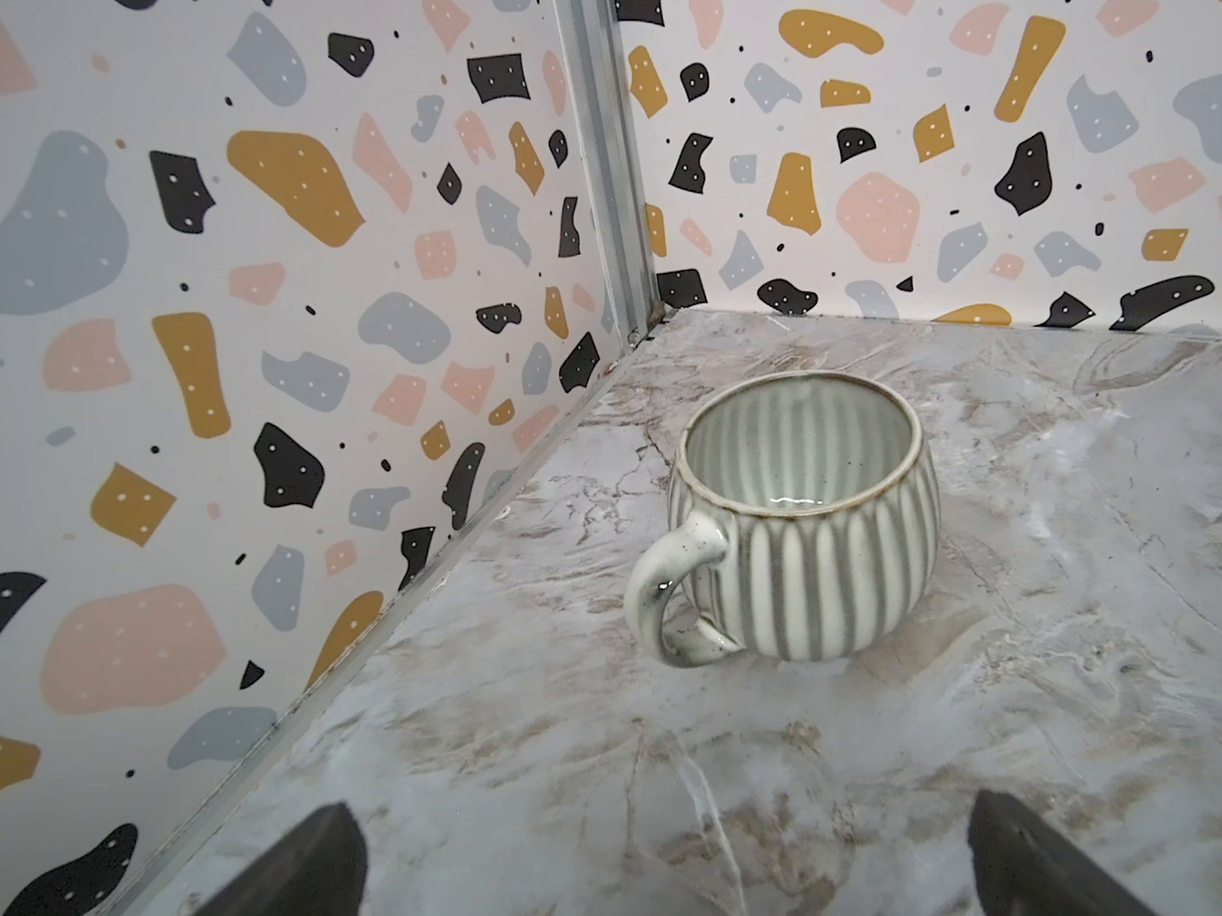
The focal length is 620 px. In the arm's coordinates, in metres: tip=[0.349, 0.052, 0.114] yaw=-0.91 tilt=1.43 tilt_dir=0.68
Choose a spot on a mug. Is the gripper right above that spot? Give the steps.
Mug: pixel (835, 445)
Going straight down, the gripper lands: below the image
Gap right in the image ≈ 0.067 m
Gap up in the image ≈ 0.169 m
Image right, in the arm's axes = (cos(yaw), sin(yaw)) = (cos(-0.91), sin(-0.91)) = (0.614, -0.790)
Image up, in the arm's axes = (-sin(yaw), cos(yaw)) = (0.790, 0.614)
Move = gap right × image right + gap up × image up = 0.067 × (0.614, -0.790) + 0.169 × (0.790, 0.614) = (0.175, 0.051) m
Target = tip + move = (0.349, 0.052) + (0.175, 0.051) = (0.524, 0.103) m
Distance to move = √(0.175² + 0.051²) = 0.182 m
Lined up (within 0.02 m)? 0.182 ≥ 0.02, so no
